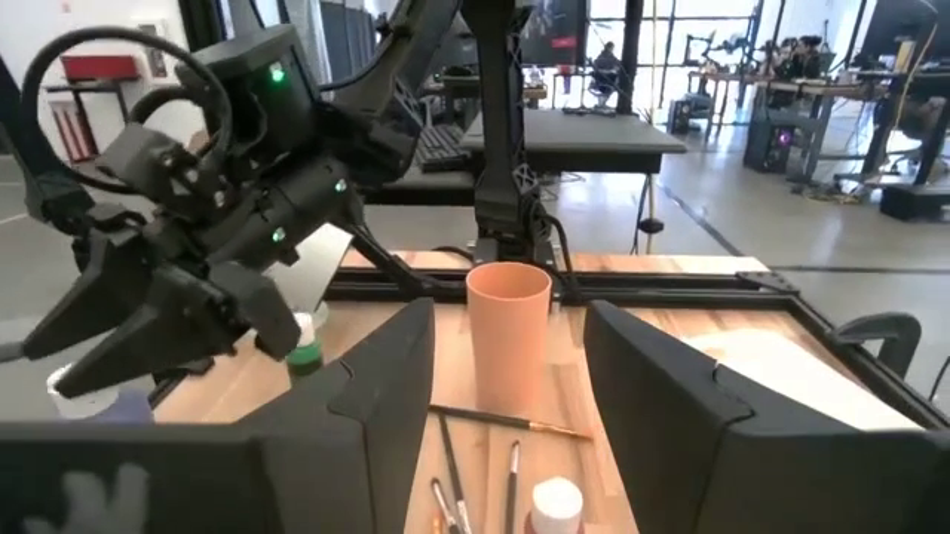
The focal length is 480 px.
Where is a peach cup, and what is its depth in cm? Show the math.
Position in the image: (508, 337)
Opposite edges: (509, 261), (509, 414)
Apparent size = 414 - 261 = 153 px
True size ~ 14.7 cm
Depth = focal length * true size / apparent size = 480 * 14.7 / 153 = 46.1 cm
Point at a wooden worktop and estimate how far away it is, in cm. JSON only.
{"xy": [601, 469], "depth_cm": 40.1}
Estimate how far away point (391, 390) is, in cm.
7.1
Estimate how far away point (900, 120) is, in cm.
359.1
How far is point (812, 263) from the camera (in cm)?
284.2
